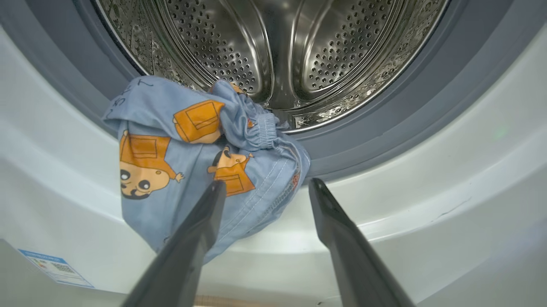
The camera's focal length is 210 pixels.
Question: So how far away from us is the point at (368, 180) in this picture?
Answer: about 17.3cm

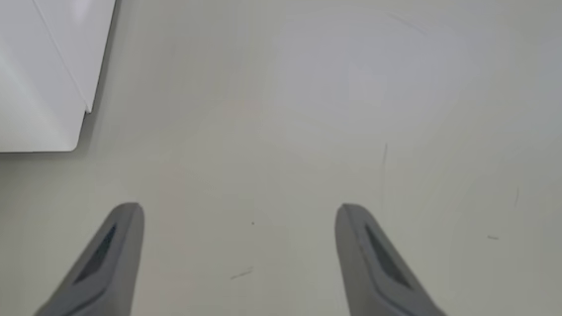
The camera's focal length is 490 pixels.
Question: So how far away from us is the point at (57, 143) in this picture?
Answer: about 34.1cm

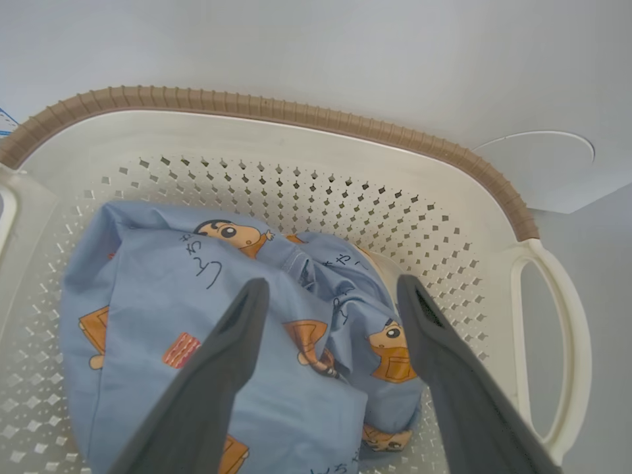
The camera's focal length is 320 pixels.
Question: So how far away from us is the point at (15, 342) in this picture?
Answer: about 18.1cm

